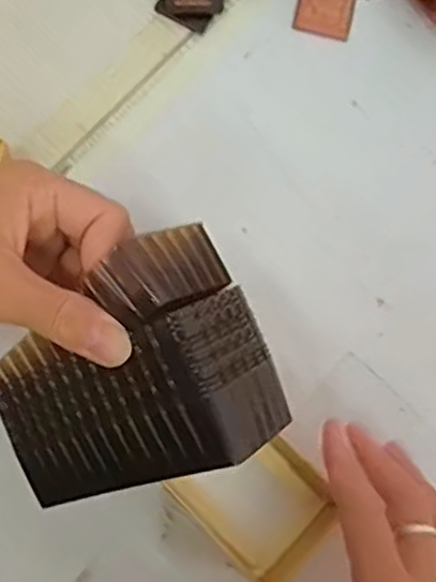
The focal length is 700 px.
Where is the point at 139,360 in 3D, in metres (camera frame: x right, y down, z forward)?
(-0.028, 0.025, 0.251)

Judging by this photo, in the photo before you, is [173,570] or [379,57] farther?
[379,57]

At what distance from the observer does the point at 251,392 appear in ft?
0.846

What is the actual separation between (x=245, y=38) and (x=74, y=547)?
307mm

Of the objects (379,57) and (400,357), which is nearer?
(400,357)

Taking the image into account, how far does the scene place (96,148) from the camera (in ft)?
1.311

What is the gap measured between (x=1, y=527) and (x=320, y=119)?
29.2 centimetres

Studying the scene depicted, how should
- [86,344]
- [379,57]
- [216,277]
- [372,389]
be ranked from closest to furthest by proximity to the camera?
[86,344]
[216,277]
[372,389]
[379,57]

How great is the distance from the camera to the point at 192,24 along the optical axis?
424 millimetres

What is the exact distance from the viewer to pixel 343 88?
0.437m

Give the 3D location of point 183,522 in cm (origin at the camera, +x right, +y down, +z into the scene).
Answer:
(-1.8, 11.9, 36.0)

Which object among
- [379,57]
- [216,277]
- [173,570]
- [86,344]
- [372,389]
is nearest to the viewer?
[86,344]

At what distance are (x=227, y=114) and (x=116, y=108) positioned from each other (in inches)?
2.59

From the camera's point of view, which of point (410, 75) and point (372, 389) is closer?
point (372, 389)

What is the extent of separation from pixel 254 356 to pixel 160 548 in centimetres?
14.4

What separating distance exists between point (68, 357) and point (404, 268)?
8.68 inches

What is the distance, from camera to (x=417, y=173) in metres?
0.430

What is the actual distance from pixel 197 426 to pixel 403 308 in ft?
0.653

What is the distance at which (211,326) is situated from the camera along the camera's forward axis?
253mm

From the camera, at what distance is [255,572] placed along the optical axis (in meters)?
0.357

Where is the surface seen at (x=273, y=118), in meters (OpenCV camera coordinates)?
(0.032, -0.102, 0.424)

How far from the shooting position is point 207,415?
0.243 metres

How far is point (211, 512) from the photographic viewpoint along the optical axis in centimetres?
36.3
